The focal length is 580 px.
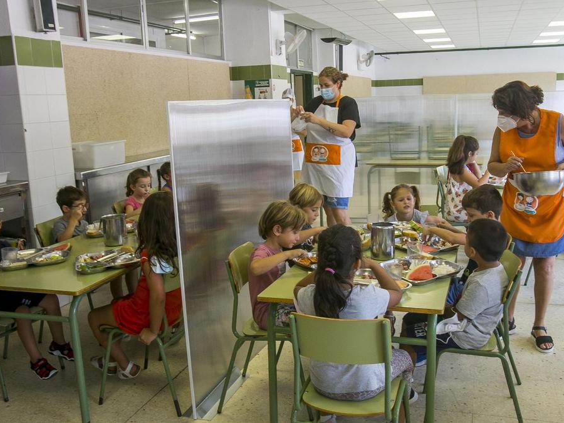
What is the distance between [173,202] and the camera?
100 inches

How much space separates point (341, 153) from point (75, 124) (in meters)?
2.36

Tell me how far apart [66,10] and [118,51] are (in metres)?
0.61

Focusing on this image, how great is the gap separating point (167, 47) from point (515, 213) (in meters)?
4.74

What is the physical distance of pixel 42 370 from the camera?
9.96ft

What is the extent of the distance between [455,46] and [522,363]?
12.9m

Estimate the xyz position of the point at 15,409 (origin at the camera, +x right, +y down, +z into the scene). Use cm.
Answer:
(-130, 96, 278)

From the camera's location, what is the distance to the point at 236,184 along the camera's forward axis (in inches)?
121

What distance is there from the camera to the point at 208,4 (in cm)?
750

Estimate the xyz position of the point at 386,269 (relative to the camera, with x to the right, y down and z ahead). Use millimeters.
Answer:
(443, 248, 2455)

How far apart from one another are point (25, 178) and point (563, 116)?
3448 mm

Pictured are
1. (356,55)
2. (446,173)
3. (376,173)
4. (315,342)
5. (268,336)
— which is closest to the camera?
(315,342)

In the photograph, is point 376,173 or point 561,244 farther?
point 376,173

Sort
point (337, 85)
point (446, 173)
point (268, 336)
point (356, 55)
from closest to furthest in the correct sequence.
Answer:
point (268, 336) → point (337, 85) → point (446, 173) → point (356, 55)

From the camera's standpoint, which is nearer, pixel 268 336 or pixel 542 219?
pixel 268 336

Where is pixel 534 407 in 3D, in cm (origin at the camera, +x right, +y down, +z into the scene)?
(115, 89, 264)

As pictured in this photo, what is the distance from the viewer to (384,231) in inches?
105

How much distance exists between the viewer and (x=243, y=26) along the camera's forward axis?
7687 mm

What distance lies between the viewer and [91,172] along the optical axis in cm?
452

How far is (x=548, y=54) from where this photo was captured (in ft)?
50.5

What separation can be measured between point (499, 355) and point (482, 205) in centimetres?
78

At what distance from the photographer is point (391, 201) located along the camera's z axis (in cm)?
359

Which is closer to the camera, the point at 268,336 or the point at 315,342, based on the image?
the point at 315,342
